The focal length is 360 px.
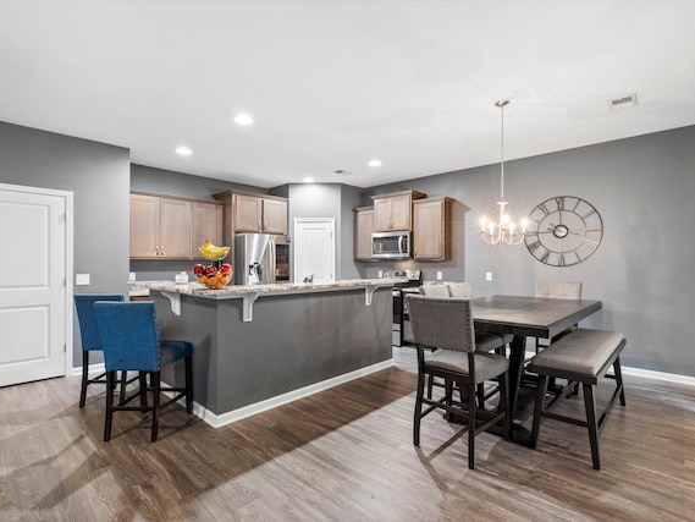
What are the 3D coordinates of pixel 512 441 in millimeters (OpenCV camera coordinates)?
(1149, 1258, 2474)

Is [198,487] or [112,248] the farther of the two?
[112,248]

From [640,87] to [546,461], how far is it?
289cm

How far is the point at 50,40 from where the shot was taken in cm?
225

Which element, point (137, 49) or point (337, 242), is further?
point (337, 242)

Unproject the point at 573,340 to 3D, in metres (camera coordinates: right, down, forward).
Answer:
(1.80, 0.63, 2.82)

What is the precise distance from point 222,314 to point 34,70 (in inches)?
86.8

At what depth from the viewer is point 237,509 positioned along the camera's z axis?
1.83 meters

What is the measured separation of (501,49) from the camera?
2304mm

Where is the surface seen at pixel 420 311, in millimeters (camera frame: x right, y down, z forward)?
(501, 341, 2429)

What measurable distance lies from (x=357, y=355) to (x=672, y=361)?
3.30m

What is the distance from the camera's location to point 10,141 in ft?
11.6

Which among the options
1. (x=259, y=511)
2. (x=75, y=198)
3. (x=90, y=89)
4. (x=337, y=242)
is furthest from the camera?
(x=337, y=242)

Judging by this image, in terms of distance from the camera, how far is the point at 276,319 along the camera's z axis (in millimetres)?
3104

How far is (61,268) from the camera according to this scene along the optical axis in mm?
3842

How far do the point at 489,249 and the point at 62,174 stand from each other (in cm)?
524

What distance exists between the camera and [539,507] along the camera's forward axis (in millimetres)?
1813

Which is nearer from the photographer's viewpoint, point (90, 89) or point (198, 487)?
point (198, 487)

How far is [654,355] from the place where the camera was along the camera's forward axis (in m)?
3.80

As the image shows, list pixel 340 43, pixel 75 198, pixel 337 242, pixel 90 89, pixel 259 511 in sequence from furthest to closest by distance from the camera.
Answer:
pixel 337 242 > pixel 75 198 > pixel 90 89 > pixel 340 43 > pixel 259 511

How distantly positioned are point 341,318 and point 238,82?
2.29 m

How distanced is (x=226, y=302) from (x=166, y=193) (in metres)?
3.33

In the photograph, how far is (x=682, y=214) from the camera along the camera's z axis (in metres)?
3.66
